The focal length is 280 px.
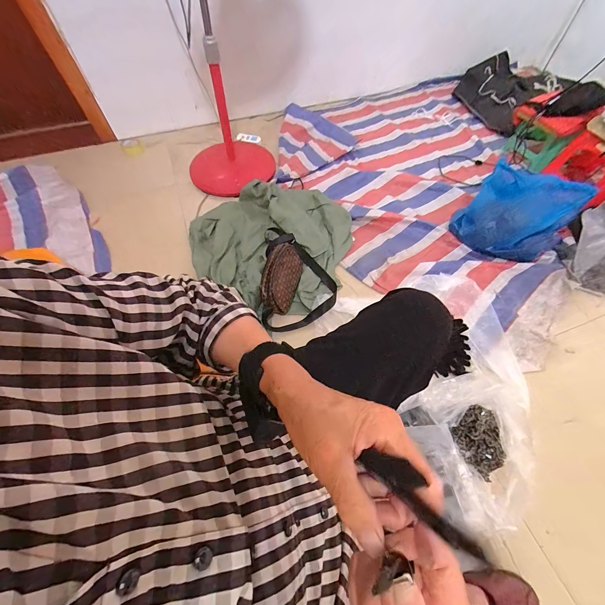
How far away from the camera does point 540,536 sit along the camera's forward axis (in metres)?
0.668

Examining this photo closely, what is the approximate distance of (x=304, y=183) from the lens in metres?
1.388

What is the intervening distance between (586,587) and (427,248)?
98.7cm

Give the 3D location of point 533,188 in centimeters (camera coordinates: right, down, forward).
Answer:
(76.5, -37.6, 93.3)

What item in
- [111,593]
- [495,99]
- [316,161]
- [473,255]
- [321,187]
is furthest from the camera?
[495,99]

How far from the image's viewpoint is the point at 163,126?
1853mm

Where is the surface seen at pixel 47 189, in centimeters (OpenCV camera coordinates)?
(-124.8, -55.2, 137.9)

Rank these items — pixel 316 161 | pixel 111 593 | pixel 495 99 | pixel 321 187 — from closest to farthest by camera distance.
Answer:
pixel 111 593, pixel 321 187, pixel 316 161, pixel 495 99

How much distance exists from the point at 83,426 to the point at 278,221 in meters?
1.043

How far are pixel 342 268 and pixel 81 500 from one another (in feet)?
3.239

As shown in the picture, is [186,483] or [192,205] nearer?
[186,483]

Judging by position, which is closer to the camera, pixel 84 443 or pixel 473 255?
pixel 84 443

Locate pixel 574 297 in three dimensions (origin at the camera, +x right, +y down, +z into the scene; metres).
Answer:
(0.952, -0.016, 0.986)

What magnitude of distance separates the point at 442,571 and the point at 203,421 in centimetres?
18.9

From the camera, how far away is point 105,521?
0.495 feet

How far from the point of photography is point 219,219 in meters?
1.206

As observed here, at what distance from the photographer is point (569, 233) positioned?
1.126m

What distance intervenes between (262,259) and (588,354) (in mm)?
1095

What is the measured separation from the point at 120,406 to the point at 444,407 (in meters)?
0.771

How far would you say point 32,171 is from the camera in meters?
1.388

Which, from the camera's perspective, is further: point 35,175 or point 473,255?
point 35,175

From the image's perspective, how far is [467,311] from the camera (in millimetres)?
934

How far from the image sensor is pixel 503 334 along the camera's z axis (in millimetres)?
917
